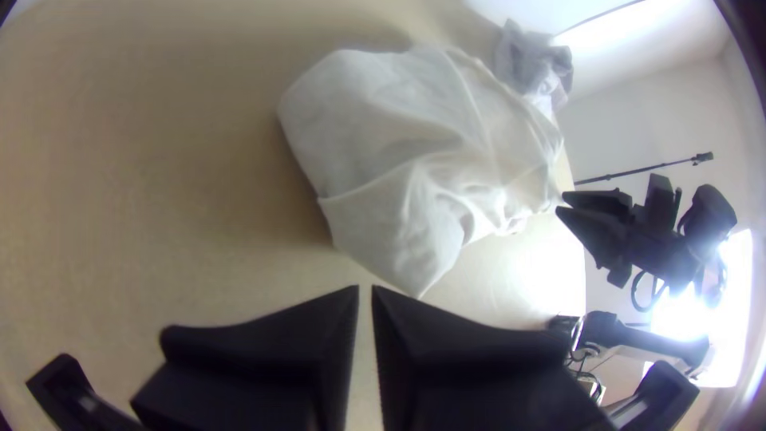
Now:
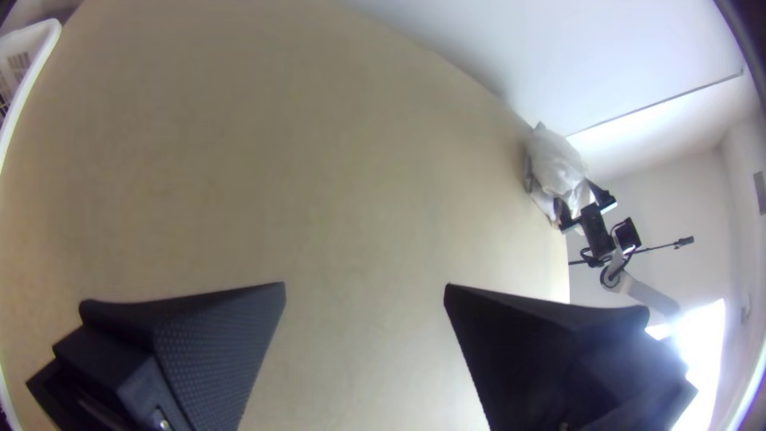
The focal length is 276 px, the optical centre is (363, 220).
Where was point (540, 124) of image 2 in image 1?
[510, 22]
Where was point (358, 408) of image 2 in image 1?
out of view
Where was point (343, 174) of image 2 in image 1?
[142, 168]
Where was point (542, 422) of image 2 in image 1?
on the gripper
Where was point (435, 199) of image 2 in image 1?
hidden
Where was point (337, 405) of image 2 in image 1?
out of view
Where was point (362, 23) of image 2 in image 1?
out of view
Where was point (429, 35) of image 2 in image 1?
out of view
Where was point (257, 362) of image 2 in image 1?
on the gripper
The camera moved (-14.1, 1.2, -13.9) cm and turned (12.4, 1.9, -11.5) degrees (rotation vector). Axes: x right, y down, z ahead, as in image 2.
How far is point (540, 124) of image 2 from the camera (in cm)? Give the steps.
In image 1: (510, 22)
Lens distortion: too large to triangulate
Estimated depth: about 68.3 cm
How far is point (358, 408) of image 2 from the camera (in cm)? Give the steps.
In image 1: out of view, so can't triangulate
Estimated depth: about 24.7 cm
